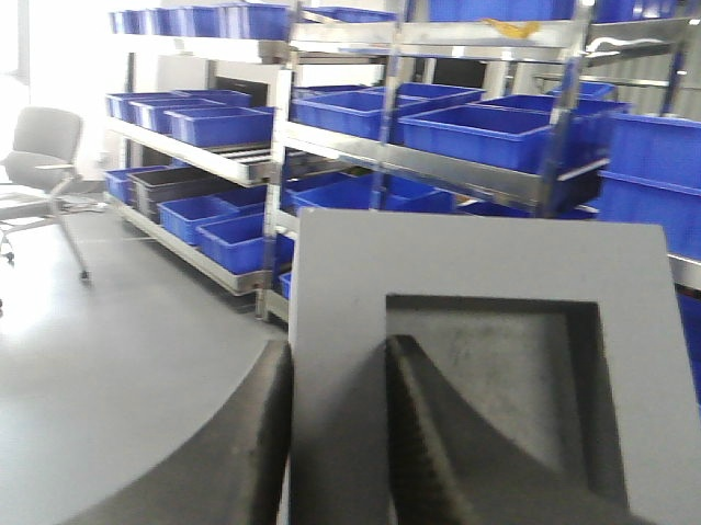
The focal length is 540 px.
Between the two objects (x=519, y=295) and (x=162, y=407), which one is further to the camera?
(x=162, y=407)

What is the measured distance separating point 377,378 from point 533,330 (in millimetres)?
45

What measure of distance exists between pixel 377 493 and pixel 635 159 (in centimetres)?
151.5

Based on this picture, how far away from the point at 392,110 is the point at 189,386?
125.1cm

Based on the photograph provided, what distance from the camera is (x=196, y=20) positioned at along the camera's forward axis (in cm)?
256.6

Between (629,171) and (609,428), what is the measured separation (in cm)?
147.7

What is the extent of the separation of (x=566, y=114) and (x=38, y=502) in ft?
5.563

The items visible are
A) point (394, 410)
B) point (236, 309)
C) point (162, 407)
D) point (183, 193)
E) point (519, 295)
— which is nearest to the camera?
point (394, 410)

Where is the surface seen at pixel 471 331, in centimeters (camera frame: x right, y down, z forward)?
(3.0, 1.7, 13.6)

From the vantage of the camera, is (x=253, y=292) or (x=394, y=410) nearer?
(x=394, y=410)

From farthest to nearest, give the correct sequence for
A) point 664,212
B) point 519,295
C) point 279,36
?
point 279,36
point 664,212
point 519,295

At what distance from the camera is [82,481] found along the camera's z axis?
152.2 cm

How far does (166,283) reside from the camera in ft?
9.624

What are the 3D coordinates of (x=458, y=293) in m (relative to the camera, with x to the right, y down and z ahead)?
(0.026, 0.007, 0.130)

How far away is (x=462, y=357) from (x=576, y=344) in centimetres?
2.9

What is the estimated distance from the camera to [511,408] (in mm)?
132

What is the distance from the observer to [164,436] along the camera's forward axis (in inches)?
69.04

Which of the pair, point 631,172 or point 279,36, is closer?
point 631,172

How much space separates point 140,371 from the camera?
2.090m

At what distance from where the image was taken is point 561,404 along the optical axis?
13.4 centimetres

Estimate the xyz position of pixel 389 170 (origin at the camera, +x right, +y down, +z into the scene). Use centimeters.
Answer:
(14.0, -32.4, 188.8)

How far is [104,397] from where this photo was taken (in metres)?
1.903

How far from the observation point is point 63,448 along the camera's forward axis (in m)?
1.632
